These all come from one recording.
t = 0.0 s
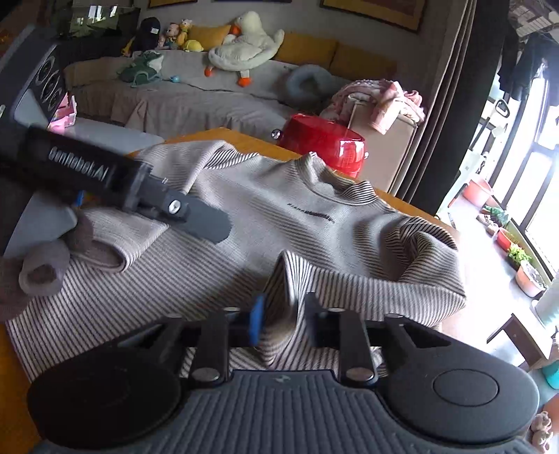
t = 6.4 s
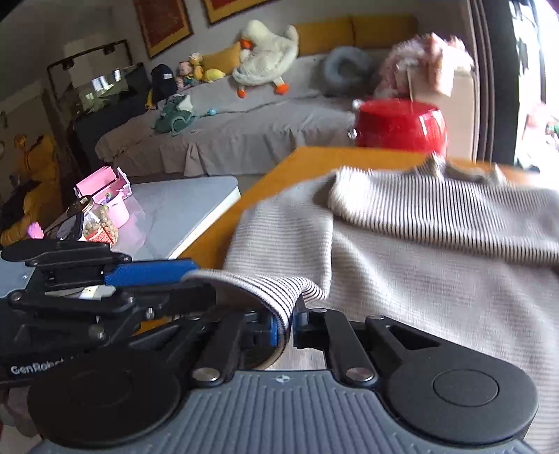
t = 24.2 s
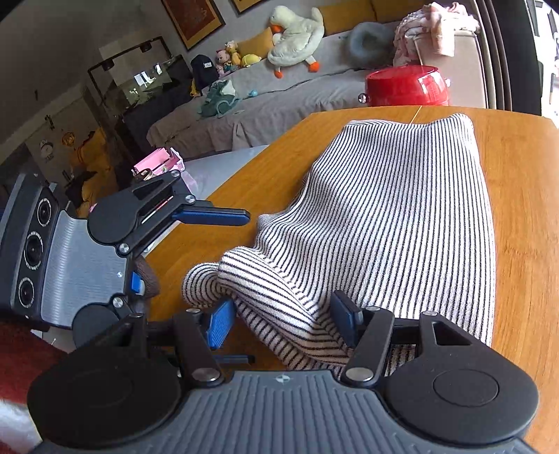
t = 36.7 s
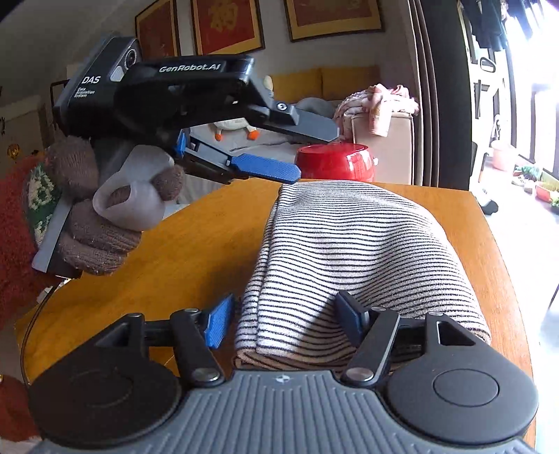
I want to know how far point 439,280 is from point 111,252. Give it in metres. 0.197m.
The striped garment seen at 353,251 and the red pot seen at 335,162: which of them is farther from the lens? The red pot.
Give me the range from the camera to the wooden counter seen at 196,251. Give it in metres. 0.333m.
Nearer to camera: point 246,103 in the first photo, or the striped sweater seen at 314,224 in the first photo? The striped sweater seen at 314,224 in the first photo.
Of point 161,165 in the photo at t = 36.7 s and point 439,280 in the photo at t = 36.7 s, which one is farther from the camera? Point 161,165 in the photo at t = 36.7 s.
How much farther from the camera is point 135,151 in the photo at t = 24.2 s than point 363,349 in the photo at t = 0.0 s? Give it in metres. 2.225m.
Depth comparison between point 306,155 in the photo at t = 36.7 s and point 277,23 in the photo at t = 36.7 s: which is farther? Point 277,23 in the photo at t = 36.7 s.
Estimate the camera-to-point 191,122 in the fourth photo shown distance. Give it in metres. 0.144m.
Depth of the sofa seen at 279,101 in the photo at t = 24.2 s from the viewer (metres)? 1.332m.
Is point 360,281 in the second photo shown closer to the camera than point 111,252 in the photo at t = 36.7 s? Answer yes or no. No.
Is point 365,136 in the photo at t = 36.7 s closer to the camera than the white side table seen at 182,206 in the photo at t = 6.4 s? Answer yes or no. No.
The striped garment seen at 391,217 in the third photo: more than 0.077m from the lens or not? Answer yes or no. Yes.
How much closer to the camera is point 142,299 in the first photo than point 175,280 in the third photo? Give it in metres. 0.134m.
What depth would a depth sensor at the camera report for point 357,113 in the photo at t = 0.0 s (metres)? 0.848m.
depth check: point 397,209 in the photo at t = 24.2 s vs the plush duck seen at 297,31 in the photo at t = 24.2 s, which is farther The plush duck seen at 297,31 in the photo at t = 24.2 s.
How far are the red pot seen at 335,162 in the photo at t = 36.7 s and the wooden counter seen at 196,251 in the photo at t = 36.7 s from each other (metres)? 0.514m.
